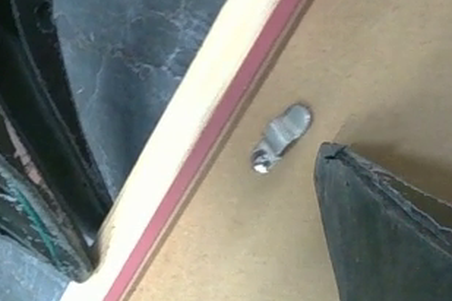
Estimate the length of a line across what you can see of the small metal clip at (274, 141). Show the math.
Actual size ~ 2.2 cm
Edges: (251, 167), (305, 107)
Size in pixels = sqrt((305 - 251)**2 + (167 - 107)**2) = 81 px
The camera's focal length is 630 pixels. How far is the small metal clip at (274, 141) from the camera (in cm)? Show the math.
Distance = focal length * actual size / size in pixels = 630 * 2.2 / 81 = 17.1 cm
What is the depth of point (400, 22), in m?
0.142
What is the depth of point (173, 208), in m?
0.187
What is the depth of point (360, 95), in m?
0.149
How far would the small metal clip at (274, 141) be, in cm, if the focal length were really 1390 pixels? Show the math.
Distance = focal length * actual size / size in pixels = 1390 * 2.2 / 81 = 37.8 cm
